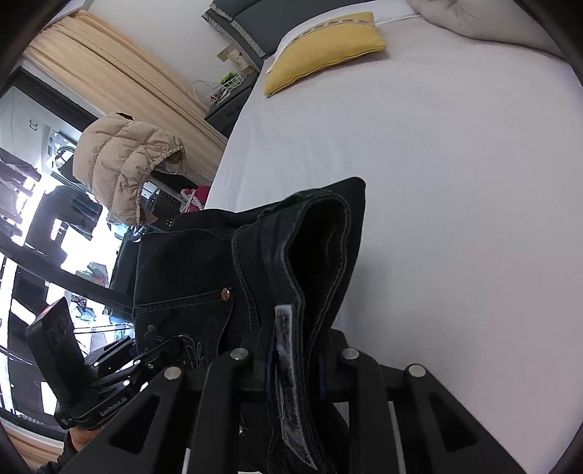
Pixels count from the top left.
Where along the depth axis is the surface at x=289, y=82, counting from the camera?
22 in.
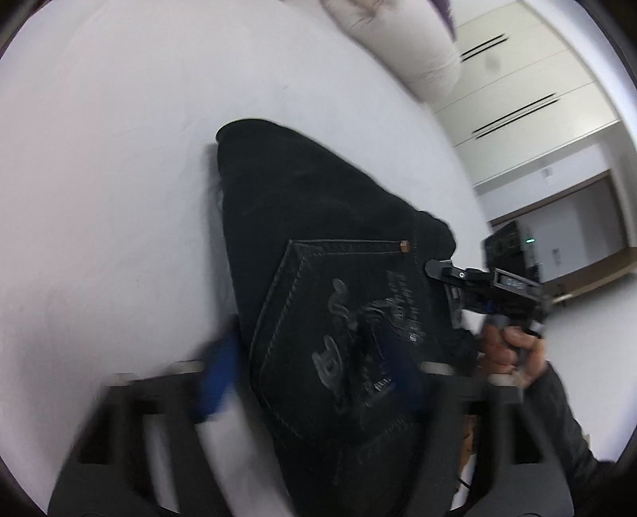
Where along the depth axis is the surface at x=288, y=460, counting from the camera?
4 in.
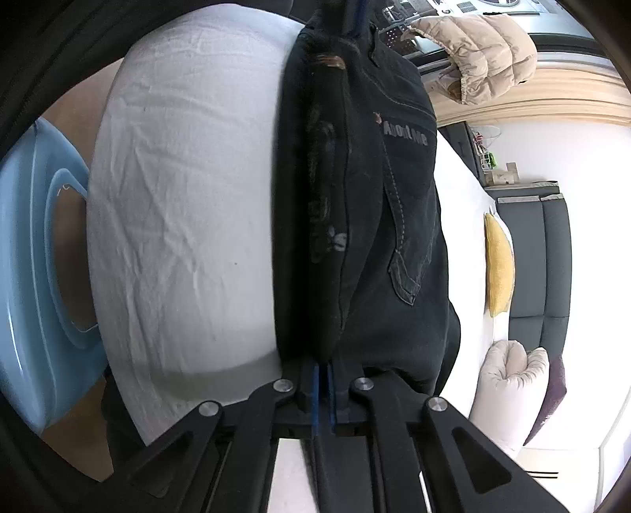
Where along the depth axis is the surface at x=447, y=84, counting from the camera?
34 in.
